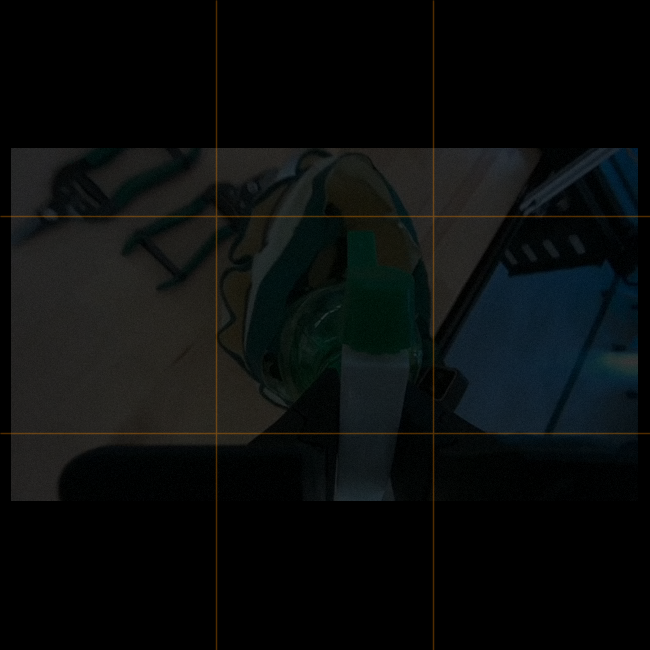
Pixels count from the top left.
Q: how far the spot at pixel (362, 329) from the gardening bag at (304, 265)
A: Around 0.142 m.
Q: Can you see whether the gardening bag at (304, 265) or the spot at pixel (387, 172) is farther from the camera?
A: The spot at pixel (387, 172).
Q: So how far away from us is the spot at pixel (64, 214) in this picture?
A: Around 0.249 m.
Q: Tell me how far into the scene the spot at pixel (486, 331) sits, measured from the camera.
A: Around 1.595 m.
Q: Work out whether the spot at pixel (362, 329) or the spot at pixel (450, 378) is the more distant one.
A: The spot at pixel (450, 378).
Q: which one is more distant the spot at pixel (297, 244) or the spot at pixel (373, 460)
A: The spot at pixel (297, 244).
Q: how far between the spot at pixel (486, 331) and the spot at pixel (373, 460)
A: Around 1.709 m.
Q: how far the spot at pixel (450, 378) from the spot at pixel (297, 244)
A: Around 0.253 m.
